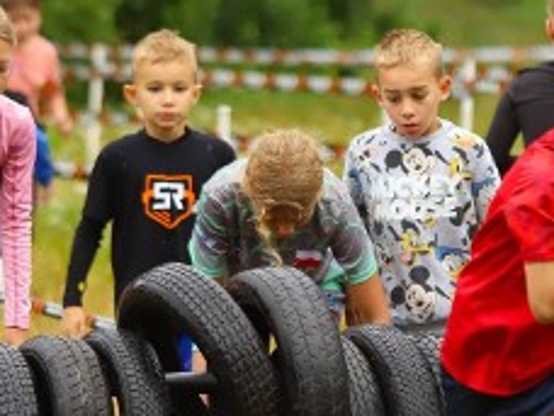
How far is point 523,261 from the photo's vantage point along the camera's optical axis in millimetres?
11077

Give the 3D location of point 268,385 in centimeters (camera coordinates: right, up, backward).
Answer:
(-2, -47, -1256)

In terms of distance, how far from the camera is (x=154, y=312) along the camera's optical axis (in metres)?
13.3

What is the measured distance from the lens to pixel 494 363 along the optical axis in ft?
37.5

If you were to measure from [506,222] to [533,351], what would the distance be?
1.06 ft

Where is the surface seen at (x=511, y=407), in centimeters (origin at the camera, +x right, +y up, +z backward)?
(57, -48, -1146)

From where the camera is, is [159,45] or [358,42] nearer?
[159,45]

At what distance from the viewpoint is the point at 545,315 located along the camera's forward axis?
10876 millimetres

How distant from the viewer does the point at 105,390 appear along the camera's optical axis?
42.4 feet

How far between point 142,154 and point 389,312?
2.50 m

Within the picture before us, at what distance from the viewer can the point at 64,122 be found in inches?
1167

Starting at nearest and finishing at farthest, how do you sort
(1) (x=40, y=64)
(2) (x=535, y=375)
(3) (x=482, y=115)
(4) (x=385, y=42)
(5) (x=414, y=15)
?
(2) (x=535, y=375) < (4) (x=385, y=42) < (1) (x=40, y=64) < (3) (x=482, y=115) < (5) (x=414, y=15)

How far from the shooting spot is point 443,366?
38.6 ft

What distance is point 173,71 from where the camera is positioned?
17167 millimetres

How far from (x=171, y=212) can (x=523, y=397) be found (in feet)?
19.6

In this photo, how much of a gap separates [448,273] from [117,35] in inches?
1876

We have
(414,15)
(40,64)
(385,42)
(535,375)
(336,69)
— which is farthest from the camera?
(414,15)

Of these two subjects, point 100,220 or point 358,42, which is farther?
point 358,42

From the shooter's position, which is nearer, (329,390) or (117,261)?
(329,390)

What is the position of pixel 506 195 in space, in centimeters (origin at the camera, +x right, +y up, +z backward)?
(55, 3, -1123)

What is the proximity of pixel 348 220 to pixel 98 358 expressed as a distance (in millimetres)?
1573

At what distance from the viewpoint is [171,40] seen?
17254mm

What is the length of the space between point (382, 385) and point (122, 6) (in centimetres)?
5073
